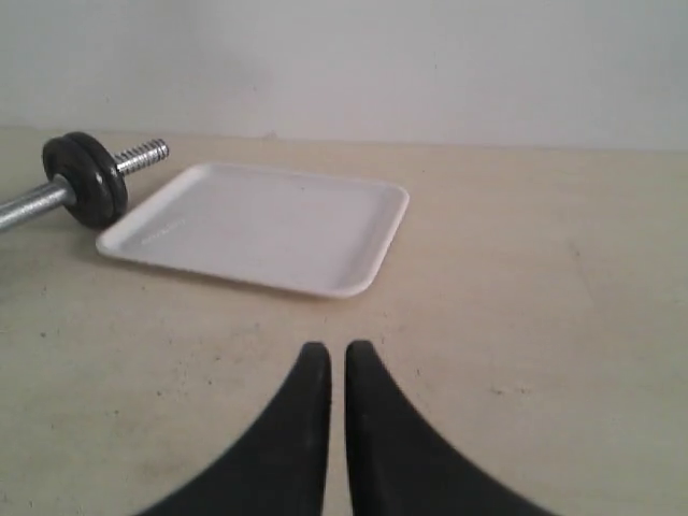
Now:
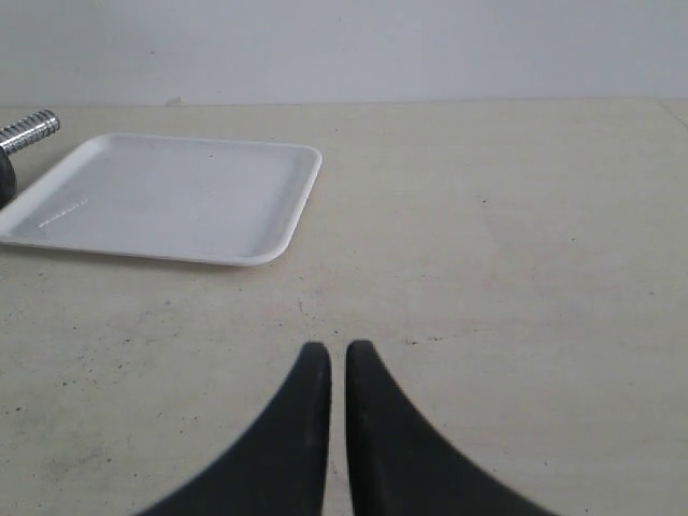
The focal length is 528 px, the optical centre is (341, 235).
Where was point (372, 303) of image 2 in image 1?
[456, 347]
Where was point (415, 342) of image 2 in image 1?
[500, 392]
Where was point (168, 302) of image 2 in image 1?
[256, 325]
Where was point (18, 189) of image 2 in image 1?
[128, 208]
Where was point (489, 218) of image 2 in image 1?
[581, 272]
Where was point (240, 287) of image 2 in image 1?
[324, 318]
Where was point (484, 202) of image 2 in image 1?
[576, 255]
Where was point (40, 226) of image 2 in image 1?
[144, 243]
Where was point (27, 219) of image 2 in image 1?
[134, 236]
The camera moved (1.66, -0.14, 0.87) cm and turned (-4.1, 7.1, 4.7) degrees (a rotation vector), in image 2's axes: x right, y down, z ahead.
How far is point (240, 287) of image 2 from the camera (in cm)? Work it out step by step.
Match in image 1: (324, 318)
Lens distortion: small
With the camera's turn undone = (324, 318) rotated by (4.1, -7.1, -4.7) degrees = (264, 284)
Shift in x = 264 - 240 = 24 px
Pixels from centre = 264 - 341 = -77 px
Depth = (focal length × move right - pixels from centre × move ahead) / shift = (528 × 1.66 - (-77) × 0.87) / 24 = (876.48 - (-66.99)) / 24 = 943.47 / 24 = 39.3 cm
